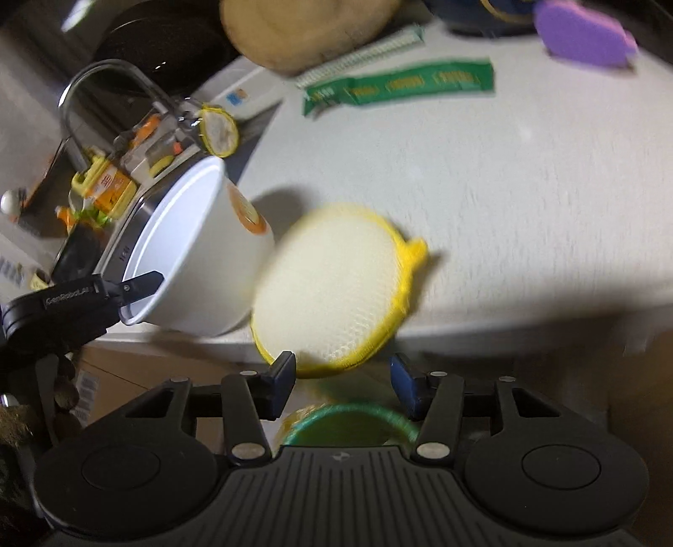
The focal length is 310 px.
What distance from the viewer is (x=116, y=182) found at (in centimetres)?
80.8

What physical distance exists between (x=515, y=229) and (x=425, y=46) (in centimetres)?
38.2

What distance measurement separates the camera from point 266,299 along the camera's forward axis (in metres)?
0.197

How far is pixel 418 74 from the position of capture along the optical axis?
270 mm

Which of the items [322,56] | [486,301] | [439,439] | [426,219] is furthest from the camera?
[322,56]

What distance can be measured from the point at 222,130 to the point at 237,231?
0.495 meters

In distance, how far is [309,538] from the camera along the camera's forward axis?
0.115 feet

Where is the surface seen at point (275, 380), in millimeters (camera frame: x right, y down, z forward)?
(-22, 32, 101)

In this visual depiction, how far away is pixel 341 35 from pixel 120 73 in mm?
492

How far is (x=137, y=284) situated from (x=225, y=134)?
1.558 feet

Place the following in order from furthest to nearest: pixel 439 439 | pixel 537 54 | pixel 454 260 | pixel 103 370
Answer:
pixel 103 370 > pixel 537 54 > pixel 454 260 > pixel 439 439

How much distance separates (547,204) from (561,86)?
0.532ft

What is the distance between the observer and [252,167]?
1.298 ft

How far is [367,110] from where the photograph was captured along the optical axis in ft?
1.054

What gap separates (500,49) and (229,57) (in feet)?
1.863

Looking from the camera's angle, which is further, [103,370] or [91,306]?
[103,370]

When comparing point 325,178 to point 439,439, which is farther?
point 325,178

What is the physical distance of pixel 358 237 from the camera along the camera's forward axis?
18.3 cm

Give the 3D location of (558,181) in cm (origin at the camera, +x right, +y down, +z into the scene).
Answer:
(14.2, -6.7, 16.2)

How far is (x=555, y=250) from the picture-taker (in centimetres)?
14.6

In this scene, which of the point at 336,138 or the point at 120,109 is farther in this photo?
the point at 120,109

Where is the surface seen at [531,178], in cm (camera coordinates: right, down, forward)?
(12.8, -7.1, 17.4)

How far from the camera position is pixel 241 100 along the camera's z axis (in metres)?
0.632
